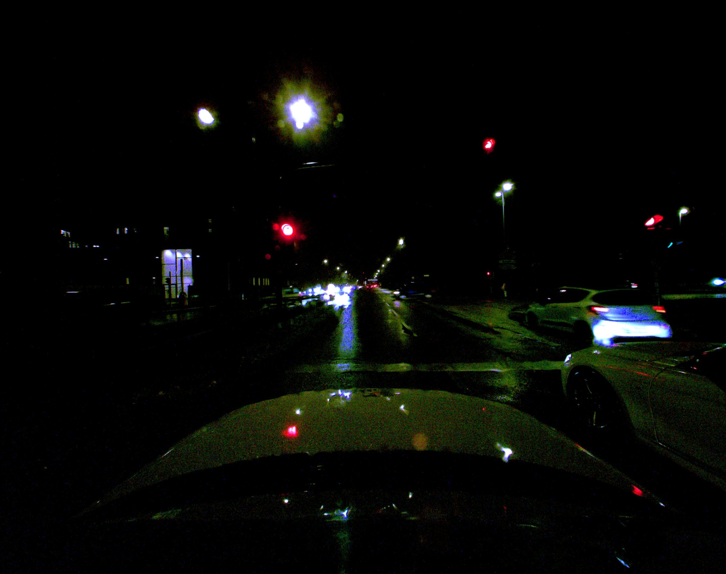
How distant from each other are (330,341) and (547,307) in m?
6.66

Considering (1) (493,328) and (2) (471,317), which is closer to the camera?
(1) (493,328)

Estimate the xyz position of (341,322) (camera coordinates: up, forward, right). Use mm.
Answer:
(-1550, 11623, -1133)

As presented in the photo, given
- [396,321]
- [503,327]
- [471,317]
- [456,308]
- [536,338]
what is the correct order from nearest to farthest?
[536,338], [503,327], [396,321], [471,317], [456,308]

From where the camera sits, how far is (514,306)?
17425 millimetres

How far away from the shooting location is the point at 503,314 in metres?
13.3

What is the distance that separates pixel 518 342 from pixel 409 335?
297cm

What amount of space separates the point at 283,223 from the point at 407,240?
51.6m

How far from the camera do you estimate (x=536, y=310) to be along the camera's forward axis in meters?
8.89

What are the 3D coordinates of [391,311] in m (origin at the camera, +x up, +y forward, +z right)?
(-1.49, 15.66, 1.33)

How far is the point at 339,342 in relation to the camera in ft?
25.0

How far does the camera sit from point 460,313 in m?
13.9

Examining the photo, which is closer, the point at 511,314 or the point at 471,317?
the point at 471,317

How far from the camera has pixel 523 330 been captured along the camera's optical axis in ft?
28.7

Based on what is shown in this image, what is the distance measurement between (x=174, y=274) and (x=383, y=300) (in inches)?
856

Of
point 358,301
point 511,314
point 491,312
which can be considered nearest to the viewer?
point 511,314

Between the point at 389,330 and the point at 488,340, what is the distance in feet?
10.6

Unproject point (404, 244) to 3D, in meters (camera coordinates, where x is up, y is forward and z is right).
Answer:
(8.30, 56.36, 7.59)

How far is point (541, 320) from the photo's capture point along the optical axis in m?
8.68

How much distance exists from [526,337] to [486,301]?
14.1 metres

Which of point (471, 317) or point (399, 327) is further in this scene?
point (471, 317)

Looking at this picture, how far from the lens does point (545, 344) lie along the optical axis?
6.86 metres

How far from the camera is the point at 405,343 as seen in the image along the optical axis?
7339 millimetres
